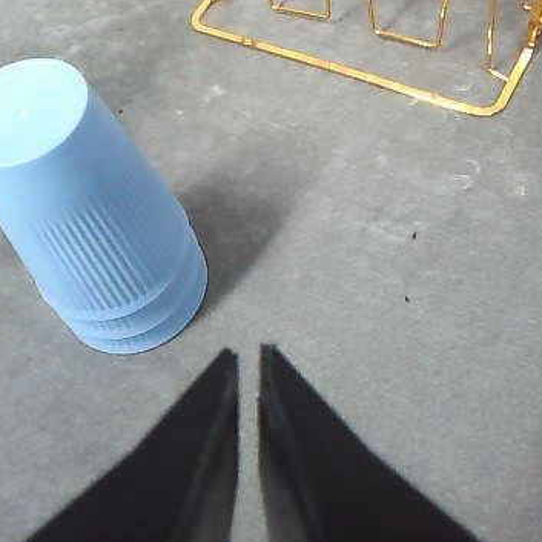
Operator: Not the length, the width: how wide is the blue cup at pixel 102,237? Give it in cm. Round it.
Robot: 7 cm.
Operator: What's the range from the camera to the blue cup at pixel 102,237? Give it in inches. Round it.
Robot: 12 in.
